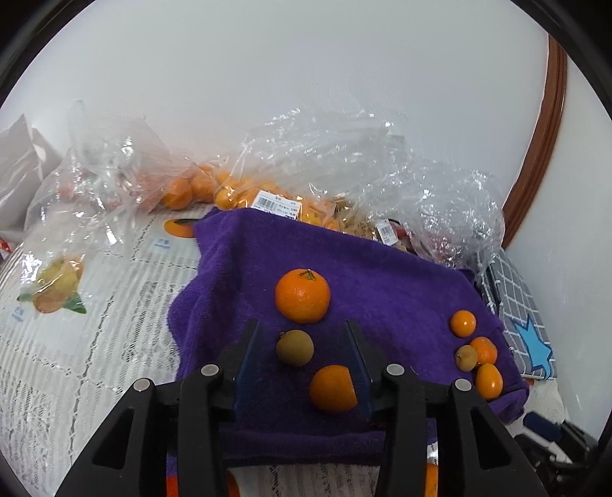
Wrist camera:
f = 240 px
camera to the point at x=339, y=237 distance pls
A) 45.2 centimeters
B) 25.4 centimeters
B)

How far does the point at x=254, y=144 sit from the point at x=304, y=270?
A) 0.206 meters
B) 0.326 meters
A)

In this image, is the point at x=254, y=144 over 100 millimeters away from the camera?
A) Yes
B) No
A)

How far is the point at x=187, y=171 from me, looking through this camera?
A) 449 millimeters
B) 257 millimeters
B)

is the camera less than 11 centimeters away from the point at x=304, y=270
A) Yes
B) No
B)

